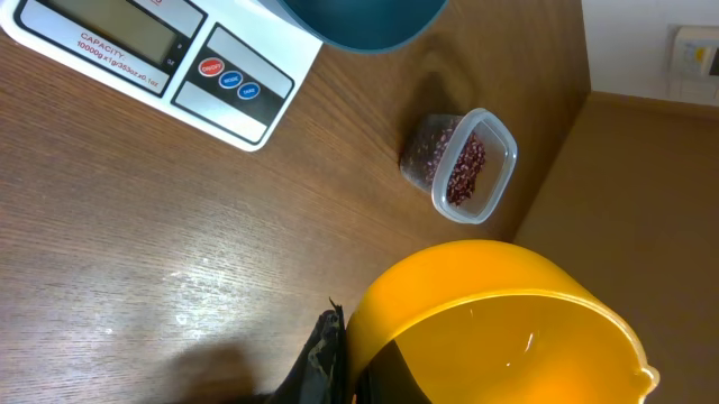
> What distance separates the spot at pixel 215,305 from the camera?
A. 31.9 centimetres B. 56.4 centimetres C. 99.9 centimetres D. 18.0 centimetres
A
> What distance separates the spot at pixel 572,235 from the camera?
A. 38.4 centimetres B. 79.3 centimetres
B
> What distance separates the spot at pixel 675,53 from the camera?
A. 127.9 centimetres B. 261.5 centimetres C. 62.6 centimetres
C
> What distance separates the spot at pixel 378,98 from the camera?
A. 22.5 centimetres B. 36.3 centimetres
B
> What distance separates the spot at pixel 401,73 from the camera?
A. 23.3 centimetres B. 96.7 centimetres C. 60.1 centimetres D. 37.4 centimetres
D
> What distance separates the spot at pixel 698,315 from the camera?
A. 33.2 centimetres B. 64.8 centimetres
B
